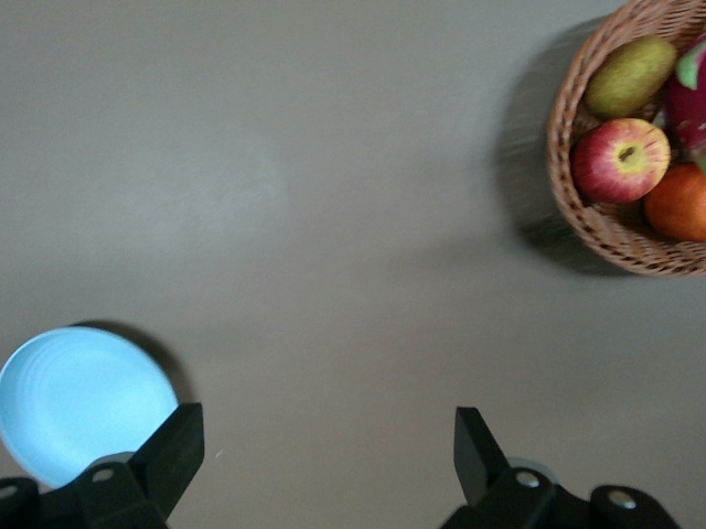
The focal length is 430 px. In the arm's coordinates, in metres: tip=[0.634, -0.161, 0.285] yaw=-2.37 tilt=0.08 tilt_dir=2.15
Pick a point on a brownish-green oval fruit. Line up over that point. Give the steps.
Brownish-green oval fruit: at (635, 71)
Spot straight below the gripper: (350, 283)
Gap right in the image: about 0.233 m
Gap up in the image: about 0.182 m
Image right, in the arm's axes = (cos(yaw), sin(yaw)) = (cos(-2.37), sin(-2.37)) = (-0.717, -0.697)
Image up, in the arm's axes = (-sin(yaw), cos(yaw)) = (0.697, -0.717)
Move = gap right * image right + gap up * image up = 0.233 * (-0.717, -0.697) + 0.182 * (0.697, -0.717) = (-0.040, -0.293) m
Target = tip + move = (0.634, -0.161) + (-0.040, -0.293) = (0.594, -0.454) m
Distance to move = sqrt((-0.040)^2 + (-0.293)^2) = 0.296 m
Lined up already (within 0.02 m)? 0.296 >= 0.02, so no
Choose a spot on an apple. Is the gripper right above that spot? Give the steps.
Apple: at (621, 157)
Spot straight below the gripper: (350, 283)
Gap right in the image: about 0.231 m
Gap up in the image: about 0.117 m
Image right, in the arm's axes = (cos(yaw), sin(yaw)) = (cos(-2.37), sin(-2.37)) = (-0.717, -0.697)
Image up, in the arm's axes = (-sin(yaw), cos(yaw)) = (0.697, -0.717)
Move = gap right * image right + gap up * image up = 0.231 * (-0.717, -0.697) + 0.117 * (0.697, -0.717) = (-0.084, -0.245) m
Target = tip + move = (0.634, -0.161) + (-0.084, -0.245) = (0.550, -0.406) m
Distance to move = sqrt((-0.084)^2 + (-0.245)^2) = 0.259 m
Lined up (within 0.02 m)? 0.259 >= 0.02, so no
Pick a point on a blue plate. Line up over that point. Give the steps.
Blue plate: at (84, 396)
Spot straight below the gripper: (350, 283)
Gap right in the image: about -0.301 m
Gap up in the image: about -0.123 m
Image right, in the arm's axes = (cos(yaw), sin(yaw)) = (cos(-2.37), sin(-2.37)) = (-0.717, -0.697)
Image up, in the arm's axes = (-sin(yaw), cos(yaw)) = (0.697, -0.717)
Move = gap right * image right + gap up * image up = -0.301 * (-0.717, -0.697) + (-0.123) * (0.697, -0.717) = (0.130, 0.298) m
Target = tip + move = (0.634, -0.161) + (0.130, 0.298) = (0.764, 0.137) m
Distance to move = sqrt(0.130^2 + 0.298^2) = 0.325 m
Lined up already (within 0.02 m)? 0.325 >= 0.02, so no
